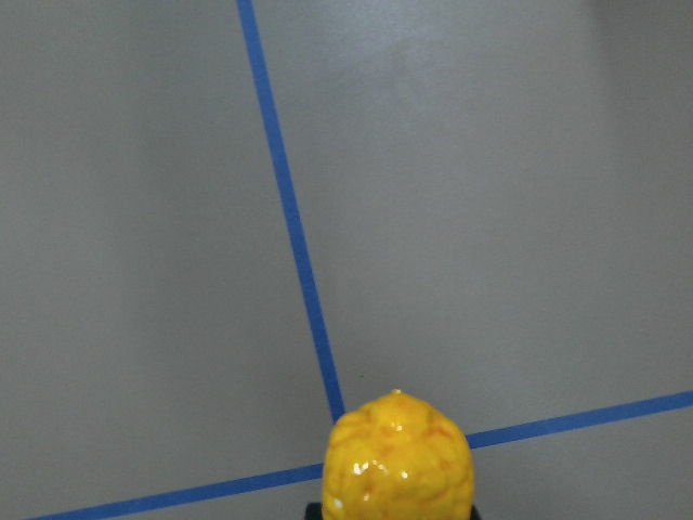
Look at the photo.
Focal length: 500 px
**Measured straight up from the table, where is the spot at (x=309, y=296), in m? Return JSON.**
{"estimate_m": 0.000}

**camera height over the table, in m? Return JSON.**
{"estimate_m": 0.330}

